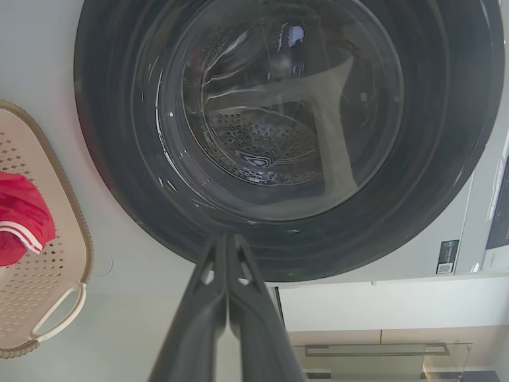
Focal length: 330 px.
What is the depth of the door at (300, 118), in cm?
29.4
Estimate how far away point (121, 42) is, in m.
0.284
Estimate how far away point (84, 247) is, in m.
0.394
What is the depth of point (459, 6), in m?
0.238
